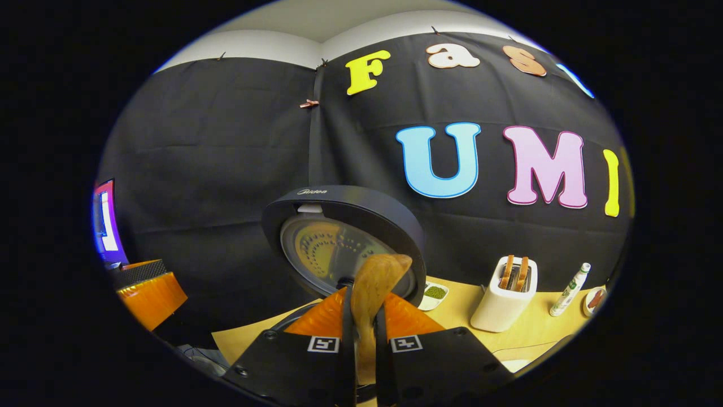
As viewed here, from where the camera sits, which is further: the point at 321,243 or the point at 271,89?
the point at 271,89

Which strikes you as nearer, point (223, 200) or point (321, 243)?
point (321, 243)

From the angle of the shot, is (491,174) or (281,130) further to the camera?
(281,130)

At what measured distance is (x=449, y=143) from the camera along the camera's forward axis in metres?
0.581

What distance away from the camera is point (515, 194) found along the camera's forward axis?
473 mm

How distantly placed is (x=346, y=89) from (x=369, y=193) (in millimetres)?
903

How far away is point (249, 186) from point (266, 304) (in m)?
0.847

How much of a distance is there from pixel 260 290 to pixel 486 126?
147.5 centimetres

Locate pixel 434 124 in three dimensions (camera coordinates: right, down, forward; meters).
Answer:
(0.271, -0.365, 0.595)

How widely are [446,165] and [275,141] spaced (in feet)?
2.762

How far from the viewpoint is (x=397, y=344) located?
6.1 cm

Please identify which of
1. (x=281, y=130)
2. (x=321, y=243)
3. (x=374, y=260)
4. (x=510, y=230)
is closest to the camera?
(x=374, y=260)

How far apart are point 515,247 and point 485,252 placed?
0.431ft

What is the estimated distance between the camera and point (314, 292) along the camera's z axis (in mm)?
255

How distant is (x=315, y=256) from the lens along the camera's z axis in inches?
8.83

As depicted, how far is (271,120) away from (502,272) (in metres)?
1.250

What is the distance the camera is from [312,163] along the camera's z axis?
82.0cm

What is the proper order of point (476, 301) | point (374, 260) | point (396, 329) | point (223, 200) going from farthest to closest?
point (223, 200) > point (476, 301) > point (374, 260) > point (396, 329)

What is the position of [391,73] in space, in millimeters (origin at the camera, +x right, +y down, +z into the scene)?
(127, -723, 625)

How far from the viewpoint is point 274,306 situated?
944 mm

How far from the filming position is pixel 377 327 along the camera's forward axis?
0.083 meters

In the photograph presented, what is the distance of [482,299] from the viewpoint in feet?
1.047

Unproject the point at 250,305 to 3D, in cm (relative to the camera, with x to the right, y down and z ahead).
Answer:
(-69.9, 67.9, 79.9)
